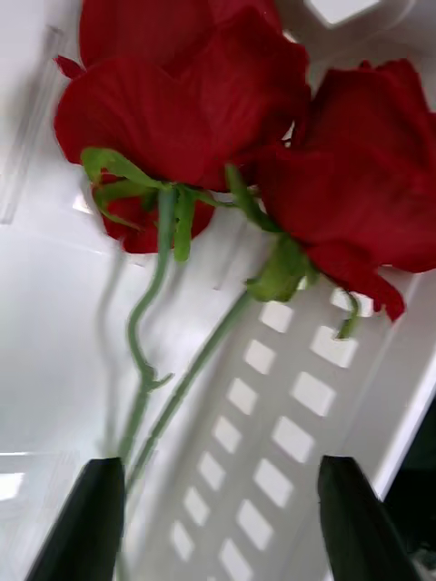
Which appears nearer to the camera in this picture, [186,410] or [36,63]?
[36,63]

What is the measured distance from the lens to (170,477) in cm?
22.9

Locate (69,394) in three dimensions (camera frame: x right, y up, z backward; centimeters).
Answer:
(-7.1, -5.1, -17.6)

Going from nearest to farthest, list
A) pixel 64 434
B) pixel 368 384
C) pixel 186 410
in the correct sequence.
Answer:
pixel 368 384 → pixel 64 434 → pixel 186 410

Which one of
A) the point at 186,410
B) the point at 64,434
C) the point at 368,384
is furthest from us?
the point at 186,410

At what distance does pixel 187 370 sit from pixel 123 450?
0.058 metres

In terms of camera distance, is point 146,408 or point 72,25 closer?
point 72,25

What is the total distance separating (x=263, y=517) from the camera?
18.2 cm

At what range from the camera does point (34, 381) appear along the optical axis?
16.6 cm

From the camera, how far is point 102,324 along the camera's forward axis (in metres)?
0.174

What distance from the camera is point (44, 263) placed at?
0.500 ft

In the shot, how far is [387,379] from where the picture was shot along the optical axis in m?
0.153

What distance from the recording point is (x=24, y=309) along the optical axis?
0.154 m

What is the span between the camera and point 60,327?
164 mm

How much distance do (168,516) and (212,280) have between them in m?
0.160

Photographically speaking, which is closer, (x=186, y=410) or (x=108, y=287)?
(x=108, y=287)

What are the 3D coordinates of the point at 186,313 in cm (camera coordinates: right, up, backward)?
(-1.5, -1.2, -19.8)

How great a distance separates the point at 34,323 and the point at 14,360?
0.019 m

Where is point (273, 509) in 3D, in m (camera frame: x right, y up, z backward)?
(0.031, -0.111, -0.179)

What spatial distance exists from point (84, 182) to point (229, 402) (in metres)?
0.146

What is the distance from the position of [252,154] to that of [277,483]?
0.517 feet

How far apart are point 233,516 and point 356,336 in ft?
0.399

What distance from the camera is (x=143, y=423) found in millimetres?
205
